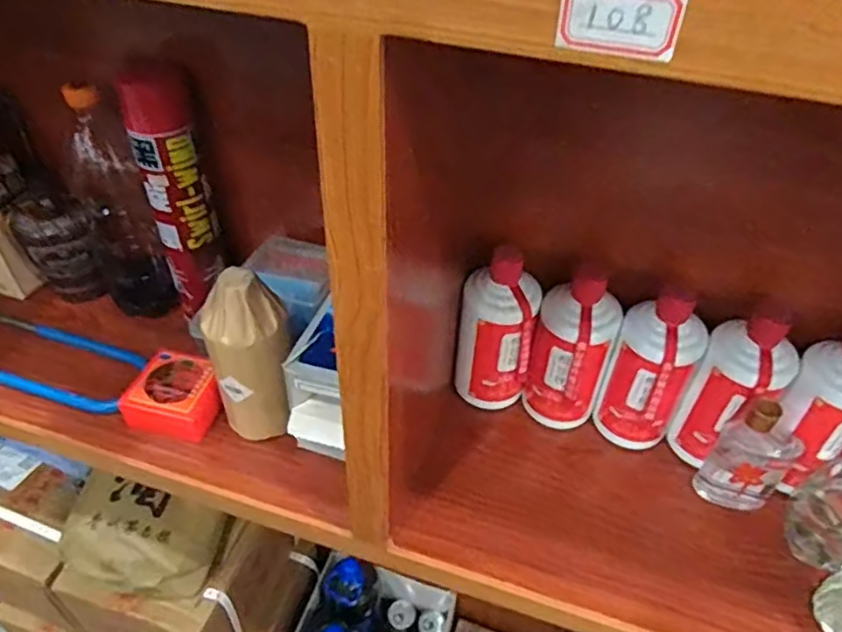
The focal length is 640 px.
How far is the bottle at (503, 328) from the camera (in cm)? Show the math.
Edge pixels: (512, 246), (477, 408)
Physical span ≈ 16.8 cm
Span in pixels = √((512 - 477)² + (408 - 246)²) = 166 px
Depth = focal length × physical span / span in pixels = 640 × 16.8 / 166 = 64.8 cm
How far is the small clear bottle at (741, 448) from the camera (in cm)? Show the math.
Edge pixels: (781, 405), (709, 503)
Physical span ≈ 11.1 cm
Span in pixels = √((781 - 709)² + (503 - 405)²) = 122 px
Depth = focal length × physical span / span in pixels = 640 × 11.1 / 122 = 58.2 cm
